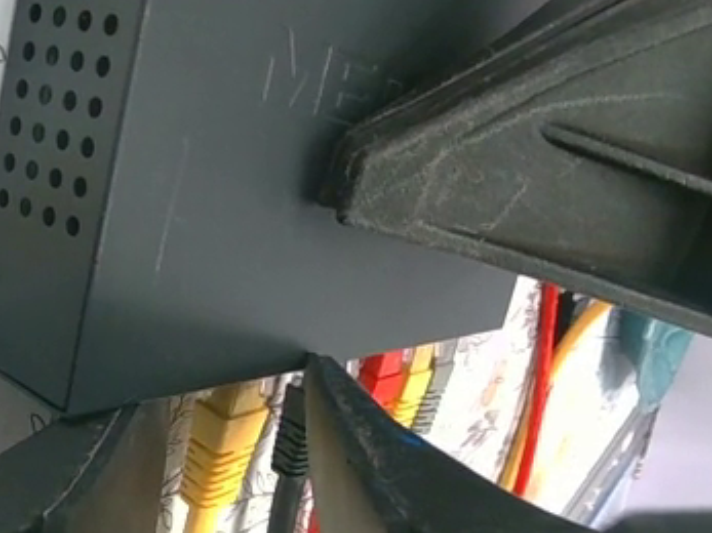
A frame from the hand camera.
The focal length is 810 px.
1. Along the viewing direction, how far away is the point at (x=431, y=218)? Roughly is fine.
Depth: 0.14 m.
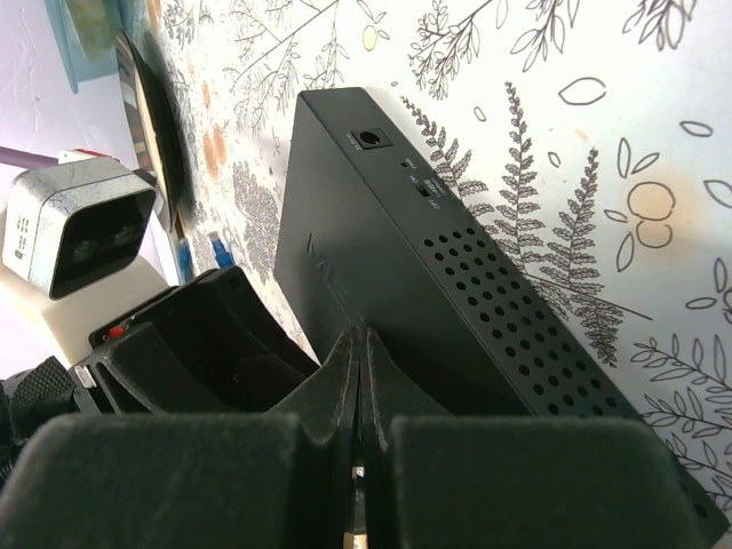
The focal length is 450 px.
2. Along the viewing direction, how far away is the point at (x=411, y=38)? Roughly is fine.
Depth: 0.13 m.
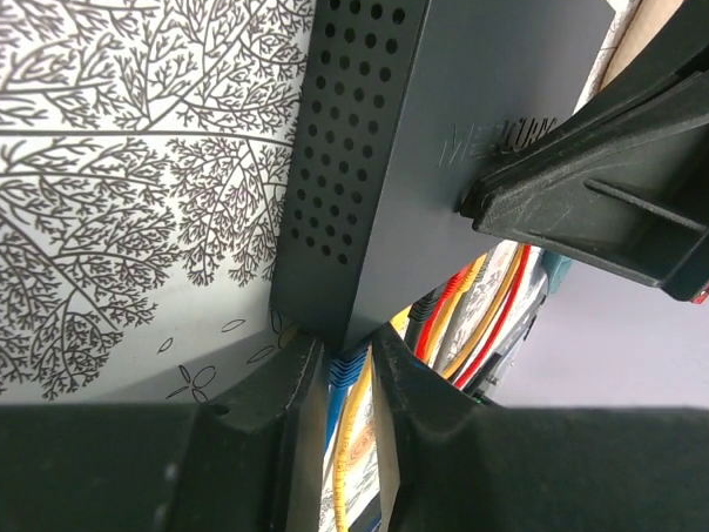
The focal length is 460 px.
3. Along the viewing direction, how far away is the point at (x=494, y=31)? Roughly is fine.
Depth: 0.10 m.
